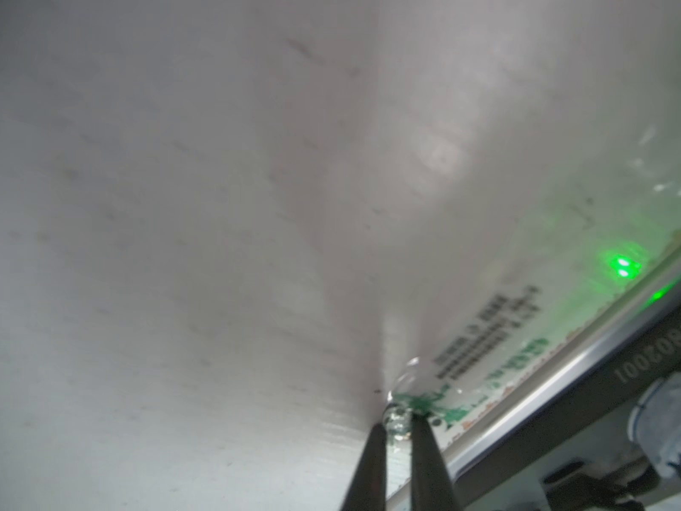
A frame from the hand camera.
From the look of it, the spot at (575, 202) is 49 mm from the camera.
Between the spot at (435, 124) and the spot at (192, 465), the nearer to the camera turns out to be the spot at (435, 124).
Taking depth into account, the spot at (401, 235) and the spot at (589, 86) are 37 mm apart.
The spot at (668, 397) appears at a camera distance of 50 mm.
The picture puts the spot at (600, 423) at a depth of 58 mm.
